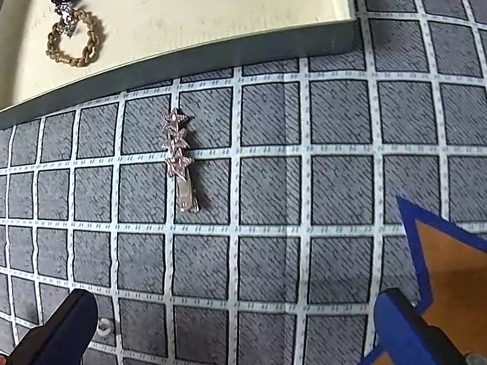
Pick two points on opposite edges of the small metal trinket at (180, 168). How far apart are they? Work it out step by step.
Real size ≈ 6.2 cm
Edges: (173, 108), (185, 211)
Size in the image = √((185 − 173)² + (211 − 108)²) = 104 px
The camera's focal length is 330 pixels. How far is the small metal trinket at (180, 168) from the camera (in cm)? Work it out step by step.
Distance from the camera = focal length × real size ÷ size in the image = 330 × 6.2 ÷ 104 = 19.7 cm
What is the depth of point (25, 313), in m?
0.221
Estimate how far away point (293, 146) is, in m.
0.174
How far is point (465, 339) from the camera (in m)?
0.144
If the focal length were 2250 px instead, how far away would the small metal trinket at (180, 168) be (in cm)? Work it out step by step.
Distance from the camera = focal length × real size ÷ size in the image = 2250 × 6.2 ÷ 104 = 134.1 cm
